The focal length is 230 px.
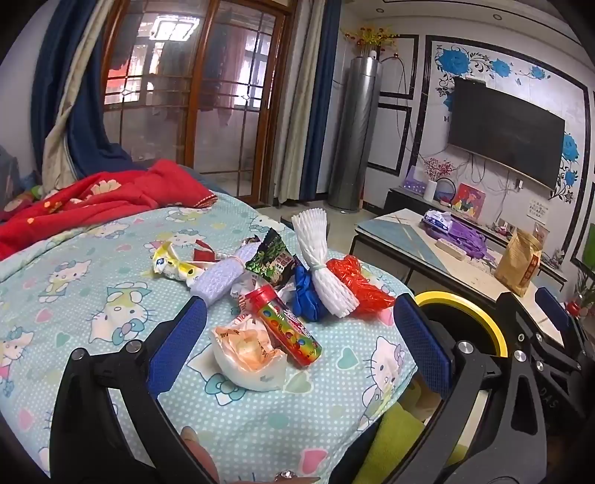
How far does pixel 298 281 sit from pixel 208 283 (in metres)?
0.109

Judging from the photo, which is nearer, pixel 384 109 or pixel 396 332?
pixel 396 332

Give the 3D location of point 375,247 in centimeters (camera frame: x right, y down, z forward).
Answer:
(33.2, 4.2, 93.7)

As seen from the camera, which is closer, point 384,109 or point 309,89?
point 309,89

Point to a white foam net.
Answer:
(321, 264)

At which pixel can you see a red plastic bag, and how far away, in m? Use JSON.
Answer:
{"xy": [357, 285], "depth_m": 0.302}

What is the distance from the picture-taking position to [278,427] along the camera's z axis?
0.141m

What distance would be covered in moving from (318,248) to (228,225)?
283 mm

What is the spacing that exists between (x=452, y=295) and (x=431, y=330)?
502 mm

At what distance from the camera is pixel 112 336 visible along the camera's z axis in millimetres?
182

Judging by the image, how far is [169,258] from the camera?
29.7 cm

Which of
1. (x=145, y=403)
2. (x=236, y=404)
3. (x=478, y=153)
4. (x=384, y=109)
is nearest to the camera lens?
(x=145, y=403)

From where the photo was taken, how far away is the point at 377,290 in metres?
0.280

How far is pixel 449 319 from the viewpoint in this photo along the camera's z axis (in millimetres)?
448

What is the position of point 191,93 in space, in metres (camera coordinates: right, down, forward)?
(-0.836, -1.132, 1.405)

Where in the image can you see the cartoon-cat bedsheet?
(93, 290)

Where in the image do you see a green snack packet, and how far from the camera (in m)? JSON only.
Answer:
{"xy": [273, 262], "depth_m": 0.264}

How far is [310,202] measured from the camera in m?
2.576

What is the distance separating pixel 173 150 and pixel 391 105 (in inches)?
88.80

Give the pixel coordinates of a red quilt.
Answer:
[96,201]

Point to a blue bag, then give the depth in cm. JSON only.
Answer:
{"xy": [305, 294], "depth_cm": 27.6}

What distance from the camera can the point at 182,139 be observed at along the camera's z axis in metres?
1.571

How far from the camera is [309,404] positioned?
0.168 m
